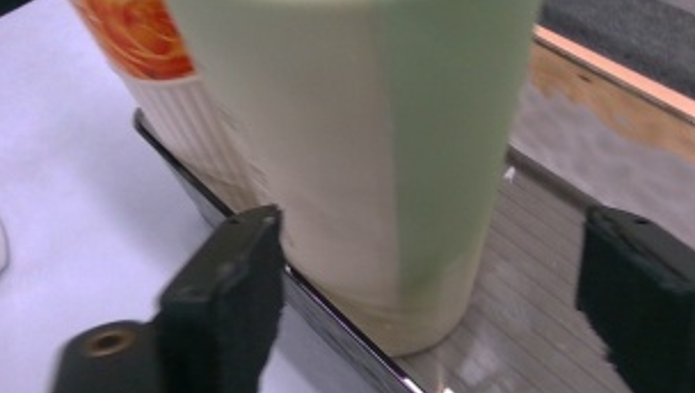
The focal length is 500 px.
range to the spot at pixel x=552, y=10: 130.6 centimeters
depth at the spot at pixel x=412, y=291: 16.6 centimeters
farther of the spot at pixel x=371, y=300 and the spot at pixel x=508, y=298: the spot at pixel x=508, y=298
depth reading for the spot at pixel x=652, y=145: 20.6 centimeters
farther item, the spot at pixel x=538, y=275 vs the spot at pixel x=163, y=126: the spot at pixel x=538, y=275
